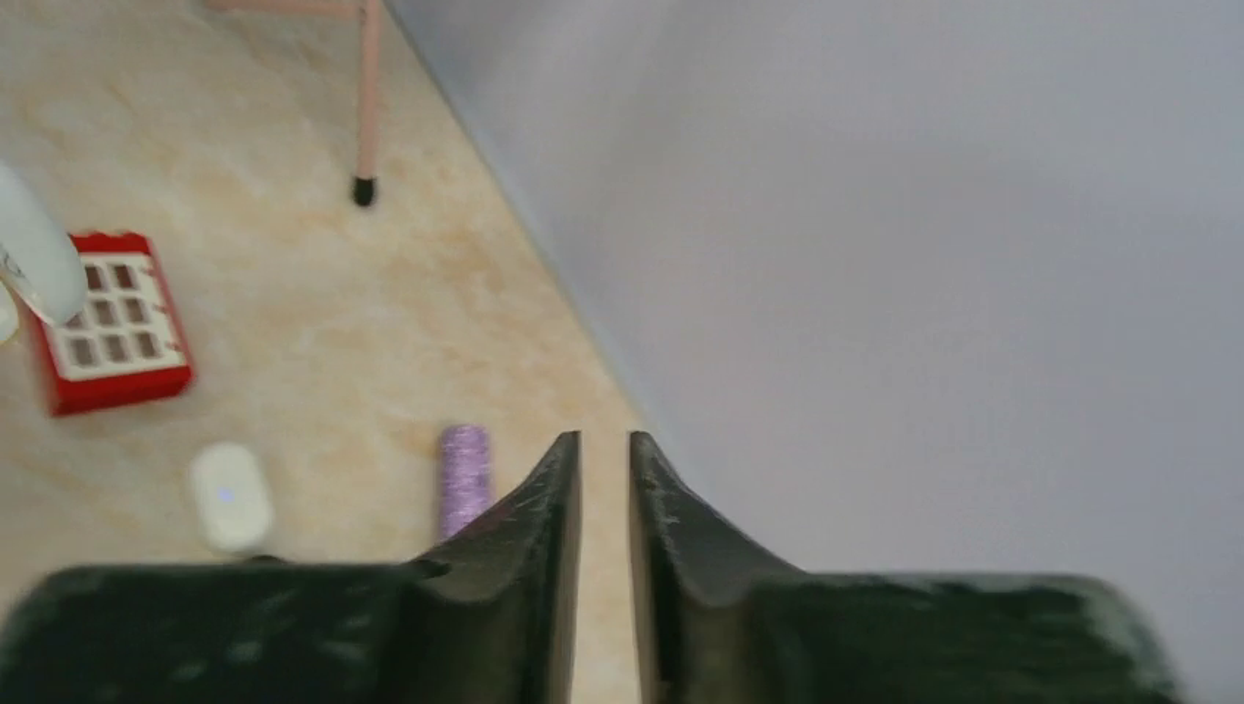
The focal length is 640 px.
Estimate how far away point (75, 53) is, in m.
0.43
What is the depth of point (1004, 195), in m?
0.50
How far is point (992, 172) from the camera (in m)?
0.50
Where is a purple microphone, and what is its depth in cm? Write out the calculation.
Position in the image: (464, 440)
Edges: (440, 482), (490, 482)
Span in the image = 490 - 440 = 50 px
True span ~ 3.7 cm
Depth = focal length * true span / span in the image = 640 * 3.7 / 50 = 47.4 cm
